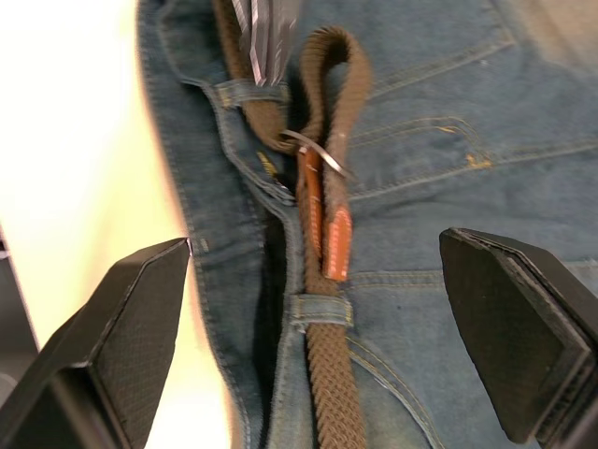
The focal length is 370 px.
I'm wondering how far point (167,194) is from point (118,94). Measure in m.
0.077m

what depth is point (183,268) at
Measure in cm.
9.9cm

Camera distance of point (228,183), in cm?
22.2cm

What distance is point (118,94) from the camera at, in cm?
24.3cm

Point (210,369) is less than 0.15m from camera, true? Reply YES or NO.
NO

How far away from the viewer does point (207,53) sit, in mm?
236mm

